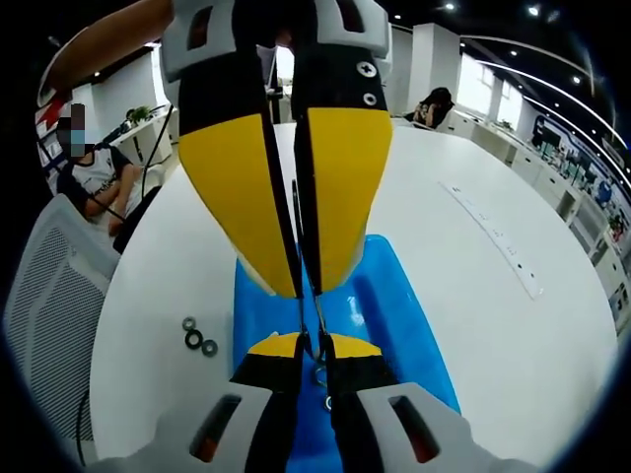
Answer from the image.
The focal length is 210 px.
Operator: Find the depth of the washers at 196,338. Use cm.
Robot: 15.0 cm.
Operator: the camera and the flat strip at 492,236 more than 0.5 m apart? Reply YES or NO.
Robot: NO
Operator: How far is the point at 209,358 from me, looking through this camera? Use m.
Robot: It's about 0.139 m away.
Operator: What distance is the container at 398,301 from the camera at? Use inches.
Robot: Roughly 5.6 in.
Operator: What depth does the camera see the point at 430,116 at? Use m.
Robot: 1.539 m, roughly.
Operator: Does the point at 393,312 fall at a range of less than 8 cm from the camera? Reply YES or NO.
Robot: NO
